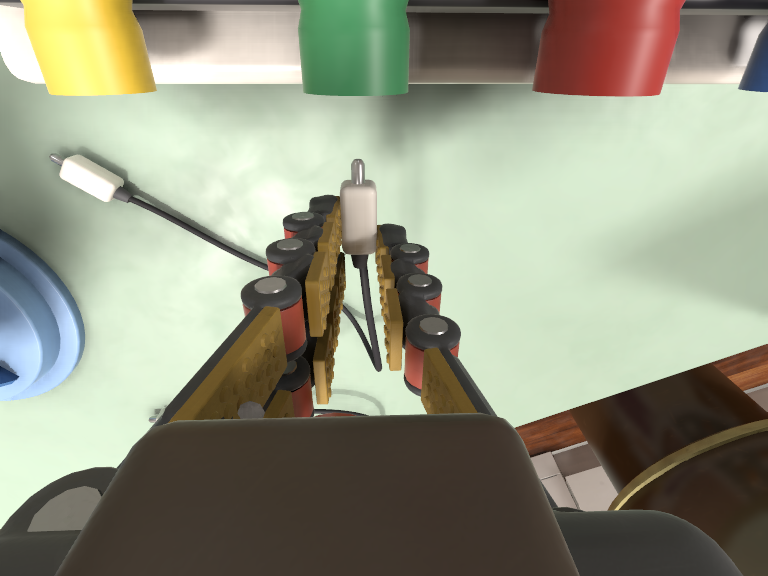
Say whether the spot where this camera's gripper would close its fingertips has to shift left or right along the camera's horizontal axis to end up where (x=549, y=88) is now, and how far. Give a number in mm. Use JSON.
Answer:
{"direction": "right", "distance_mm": 53}

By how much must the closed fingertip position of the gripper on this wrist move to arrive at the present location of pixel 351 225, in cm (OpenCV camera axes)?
(-0.3, -1.5, 0.0)

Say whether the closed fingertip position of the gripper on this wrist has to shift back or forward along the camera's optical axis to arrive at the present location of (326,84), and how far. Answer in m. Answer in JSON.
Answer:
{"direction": "back", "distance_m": 0.071}

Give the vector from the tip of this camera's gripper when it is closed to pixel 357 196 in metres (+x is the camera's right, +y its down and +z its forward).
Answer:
(0.000, -0.025, -0.006)

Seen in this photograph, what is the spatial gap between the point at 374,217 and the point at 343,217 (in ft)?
0.042

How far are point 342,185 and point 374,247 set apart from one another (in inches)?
1.14

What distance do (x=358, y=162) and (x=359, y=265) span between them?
0.045 metres

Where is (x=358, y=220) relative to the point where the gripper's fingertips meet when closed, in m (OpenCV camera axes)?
(0.000, -0.017, -0.001)

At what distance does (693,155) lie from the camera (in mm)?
274

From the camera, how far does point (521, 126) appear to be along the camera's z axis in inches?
10.19

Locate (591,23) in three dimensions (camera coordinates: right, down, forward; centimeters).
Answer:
(4.8, -6.1, 9.4)

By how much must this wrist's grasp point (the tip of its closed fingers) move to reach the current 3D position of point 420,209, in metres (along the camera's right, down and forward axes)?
(0.036, -0.043, 0.114)

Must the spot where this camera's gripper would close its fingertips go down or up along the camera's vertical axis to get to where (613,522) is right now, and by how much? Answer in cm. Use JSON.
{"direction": "down", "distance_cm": 3.9}

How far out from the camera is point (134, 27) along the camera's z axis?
9.9 centimetres

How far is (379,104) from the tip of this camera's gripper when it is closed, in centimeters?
12.9

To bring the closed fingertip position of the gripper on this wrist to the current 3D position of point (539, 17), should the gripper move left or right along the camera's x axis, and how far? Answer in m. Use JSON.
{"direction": "right", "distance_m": 0.059}

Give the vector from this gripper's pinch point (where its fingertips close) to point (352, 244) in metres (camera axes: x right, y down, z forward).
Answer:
(-0.003, -0.007, 0.004)

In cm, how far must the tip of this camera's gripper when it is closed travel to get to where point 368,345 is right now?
14.7

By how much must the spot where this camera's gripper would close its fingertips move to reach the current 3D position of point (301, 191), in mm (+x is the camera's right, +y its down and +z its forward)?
(-45, -53, 104)

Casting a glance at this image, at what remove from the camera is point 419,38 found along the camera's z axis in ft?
0.425
